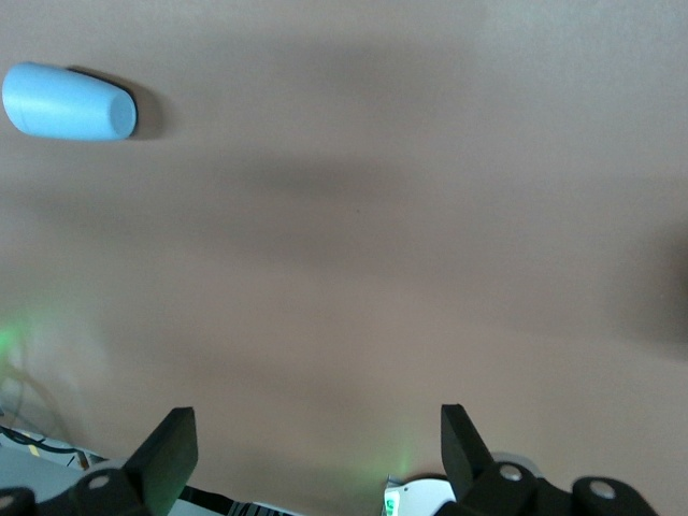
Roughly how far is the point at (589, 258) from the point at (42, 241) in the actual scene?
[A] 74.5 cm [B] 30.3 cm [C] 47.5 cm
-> A
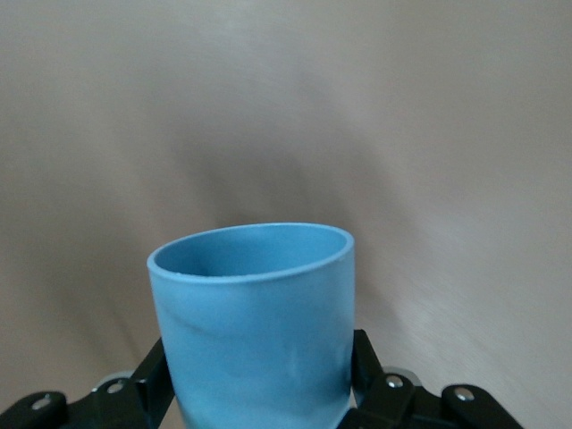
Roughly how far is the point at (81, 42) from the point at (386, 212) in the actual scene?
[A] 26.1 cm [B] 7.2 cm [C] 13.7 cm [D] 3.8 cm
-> A
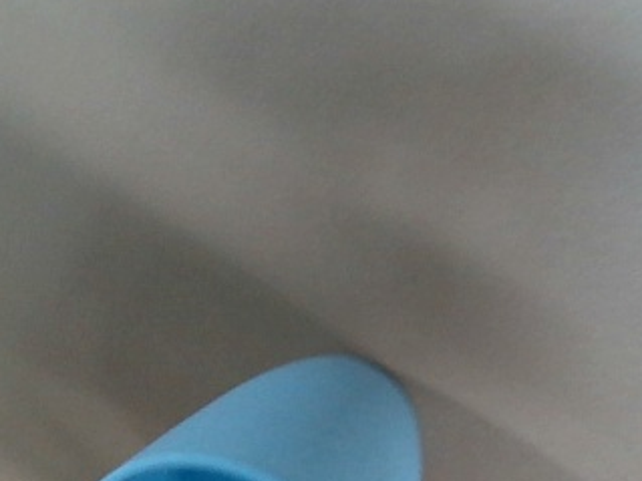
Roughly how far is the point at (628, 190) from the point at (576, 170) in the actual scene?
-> 1.6 cm
